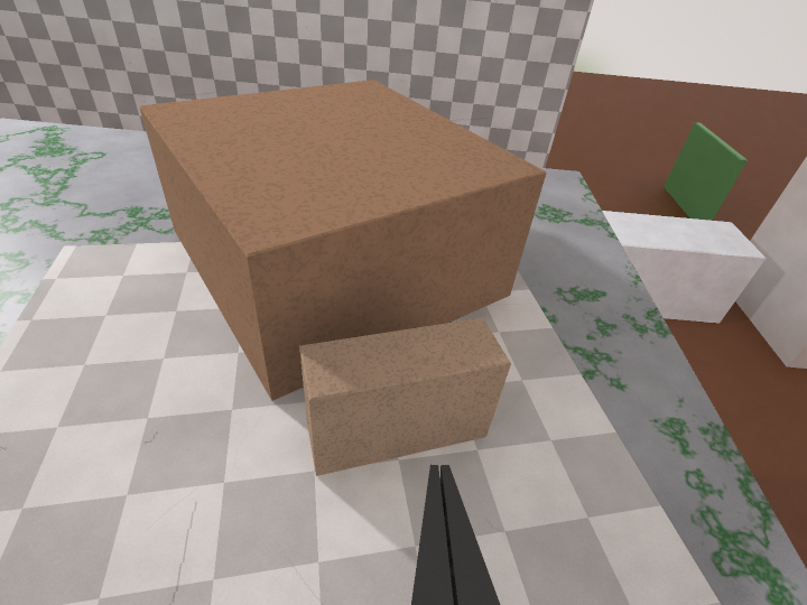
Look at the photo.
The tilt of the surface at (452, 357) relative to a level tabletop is 0°.
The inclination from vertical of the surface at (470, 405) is 0°.
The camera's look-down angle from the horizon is 41°.
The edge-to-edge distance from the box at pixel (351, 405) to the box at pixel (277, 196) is 0.02 metres.
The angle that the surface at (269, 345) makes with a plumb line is 0°.
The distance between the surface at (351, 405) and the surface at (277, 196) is 0.11 metres.
